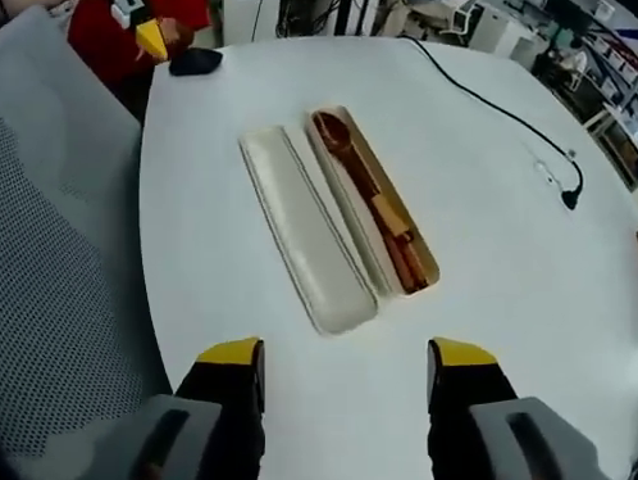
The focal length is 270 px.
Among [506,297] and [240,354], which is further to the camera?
[506,297]

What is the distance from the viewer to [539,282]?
246 mm

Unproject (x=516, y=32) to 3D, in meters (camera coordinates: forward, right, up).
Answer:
(1.952, 2.462, 2.598)

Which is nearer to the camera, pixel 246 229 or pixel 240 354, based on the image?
pixel 240 354

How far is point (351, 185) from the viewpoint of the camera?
26.5 centimetres

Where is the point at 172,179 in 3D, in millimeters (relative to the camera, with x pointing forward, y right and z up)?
(261, -162, 64)

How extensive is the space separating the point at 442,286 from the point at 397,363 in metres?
0.086

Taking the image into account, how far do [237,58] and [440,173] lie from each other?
0.394 meters

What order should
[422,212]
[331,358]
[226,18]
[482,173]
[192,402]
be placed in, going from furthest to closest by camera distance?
1. [226,18]
2. [482,173]
3. [422,212]
4. [331,358]
5. [192,402]

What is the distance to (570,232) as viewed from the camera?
0.291m

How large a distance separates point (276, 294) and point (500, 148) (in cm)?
40.5

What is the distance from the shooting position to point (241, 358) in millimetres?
94

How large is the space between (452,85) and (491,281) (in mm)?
412

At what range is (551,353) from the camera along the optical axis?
0.205m

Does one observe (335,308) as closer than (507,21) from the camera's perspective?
Yes

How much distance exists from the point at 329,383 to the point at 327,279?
0.087 m

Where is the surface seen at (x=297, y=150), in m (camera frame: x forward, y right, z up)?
(0.294, -0.025, 0.100)

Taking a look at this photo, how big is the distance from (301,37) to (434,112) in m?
0.324

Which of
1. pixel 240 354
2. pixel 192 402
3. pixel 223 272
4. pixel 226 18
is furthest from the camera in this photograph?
pixel 226 18

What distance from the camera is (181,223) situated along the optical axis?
0.782 ft

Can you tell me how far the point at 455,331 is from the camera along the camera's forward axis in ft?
0.708

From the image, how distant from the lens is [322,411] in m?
0.179

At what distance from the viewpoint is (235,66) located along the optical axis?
1.231ft
